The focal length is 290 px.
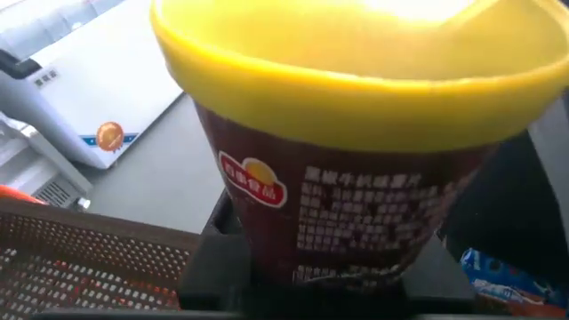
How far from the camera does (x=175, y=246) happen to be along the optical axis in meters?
0.280

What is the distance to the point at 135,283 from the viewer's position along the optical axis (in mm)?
332

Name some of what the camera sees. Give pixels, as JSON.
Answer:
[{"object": "basket mesh", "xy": [80, 266]}, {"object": "white freezer", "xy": [98, 80]}, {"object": "held can", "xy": [356, 213]}]

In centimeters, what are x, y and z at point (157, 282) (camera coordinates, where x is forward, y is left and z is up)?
(32.3, 14.2, -13.4)

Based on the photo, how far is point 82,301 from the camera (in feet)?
1.074

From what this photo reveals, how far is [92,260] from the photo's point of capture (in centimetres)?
33.5

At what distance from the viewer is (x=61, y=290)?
1.098 feet

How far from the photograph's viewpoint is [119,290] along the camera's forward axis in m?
0.329

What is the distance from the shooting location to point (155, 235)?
0.945ft

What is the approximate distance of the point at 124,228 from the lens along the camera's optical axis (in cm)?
29.3
